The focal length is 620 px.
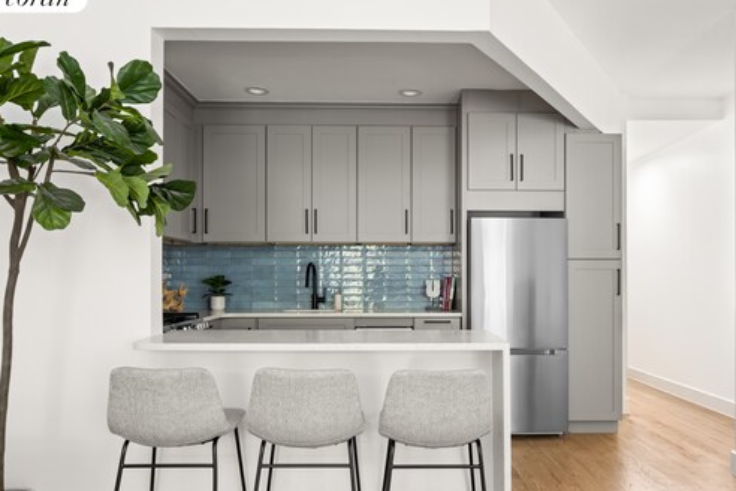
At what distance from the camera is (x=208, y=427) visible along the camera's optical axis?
2.44 metres

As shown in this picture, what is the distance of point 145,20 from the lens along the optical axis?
302 cm

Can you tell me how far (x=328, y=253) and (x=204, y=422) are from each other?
317 centimetres

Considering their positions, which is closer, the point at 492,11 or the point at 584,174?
the point at 492,11

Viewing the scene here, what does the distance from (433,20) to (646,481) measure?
283 cm

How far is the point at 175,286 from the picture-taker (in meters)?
5.49

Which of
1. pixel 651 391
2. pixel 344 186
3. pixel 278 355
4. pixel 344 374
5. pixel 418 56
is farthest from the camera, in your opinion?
pixel 651 391

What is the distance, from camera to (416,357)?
2830 mm

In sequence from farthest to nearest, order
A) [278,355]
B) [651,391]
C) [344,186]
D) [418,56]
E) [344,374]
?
[651,391]
[344,186]
[418,56]
[278,355]
[344,374]

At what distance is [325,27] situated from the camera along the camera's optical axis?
298cm

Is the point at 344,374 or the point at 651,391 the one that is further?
the point at 651,391

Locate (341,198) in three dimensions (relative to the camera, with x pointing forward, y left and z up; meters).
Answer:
(5.23, 0.21, 0.39)

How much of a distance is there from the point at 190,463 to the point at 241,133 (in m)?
3.09

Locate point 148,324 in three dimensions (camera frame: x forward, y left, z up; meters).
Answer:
(2.96, 1.03, -0.37)

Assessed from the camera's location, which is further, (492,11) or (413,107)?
(413,107)

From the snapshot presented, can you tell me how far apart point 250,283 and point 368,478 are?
2.99m

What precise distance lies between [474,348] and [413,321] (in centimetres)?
225

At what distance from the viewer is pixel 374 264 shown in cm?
550

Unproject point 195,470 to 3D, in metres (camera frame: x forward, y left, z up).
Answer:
(2.87, 0.80, -1.04)

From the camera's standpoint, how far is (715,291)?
5489 mm

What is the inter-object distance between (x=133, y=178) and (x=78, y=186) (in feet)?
2.53

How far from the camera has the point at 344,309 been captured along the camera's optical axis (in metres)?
5.45

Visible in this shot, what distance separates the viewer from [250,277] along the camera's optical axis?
5535 millimetres
